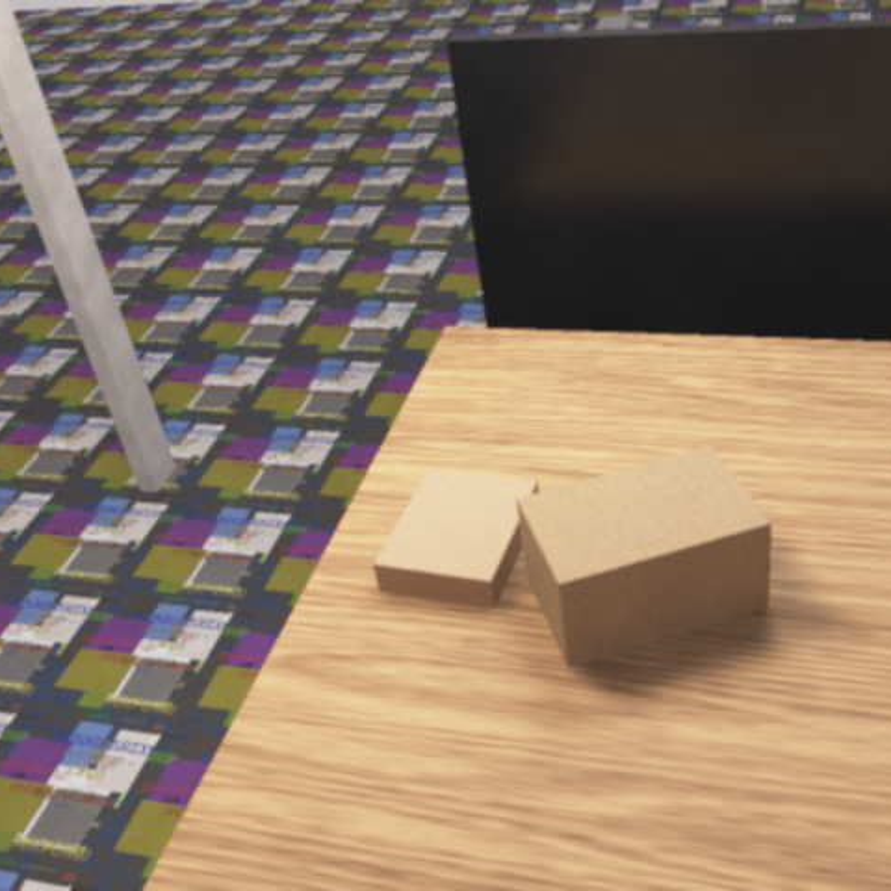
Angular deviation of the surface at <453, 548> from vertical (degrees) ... 90
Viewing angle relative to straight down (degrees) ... 54
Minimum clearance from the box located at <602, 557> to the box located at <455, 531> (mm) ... 14
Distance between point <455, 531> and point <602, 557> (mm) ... 153
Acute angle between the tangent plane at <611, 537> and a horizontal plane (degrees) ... 0
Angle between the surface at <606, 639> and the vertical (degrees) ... 0
